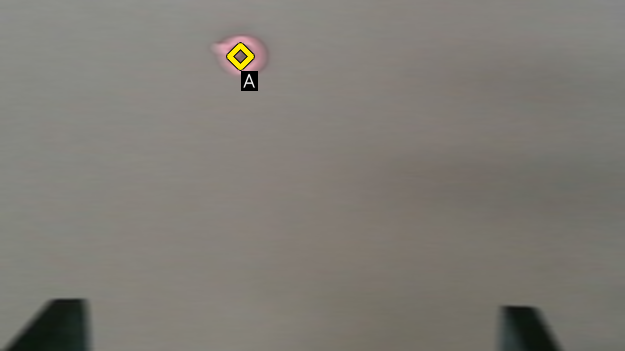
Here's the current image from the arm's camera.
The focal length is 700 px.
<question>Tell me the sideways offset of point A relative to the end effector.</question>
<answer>My estimate is 73 mm to the left.</answer>
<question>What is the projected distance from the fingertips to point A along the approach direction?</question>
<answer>About 429 mm along the axis.</answer>
